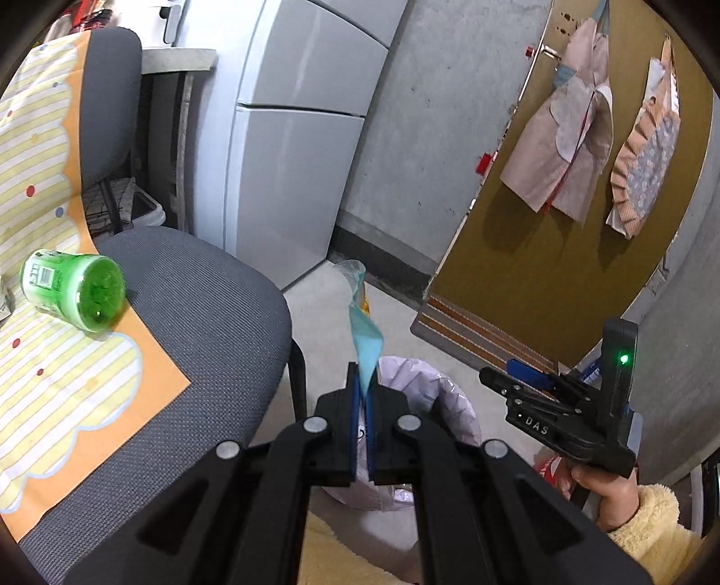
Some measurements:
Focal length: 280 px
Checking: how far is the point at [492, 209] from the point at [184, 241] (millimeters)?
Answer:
around 824mm
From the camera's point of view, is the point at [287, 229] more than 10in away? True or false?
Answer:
true
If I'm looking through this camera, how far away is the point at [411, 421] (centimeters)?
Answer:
around 7.8cm
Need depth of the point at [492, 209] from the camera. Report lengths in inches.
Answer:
around 30.1in
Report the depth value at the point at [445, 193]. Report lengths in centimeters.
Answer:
around 87.7cm
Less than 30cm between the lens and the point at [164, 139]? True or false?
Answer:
false
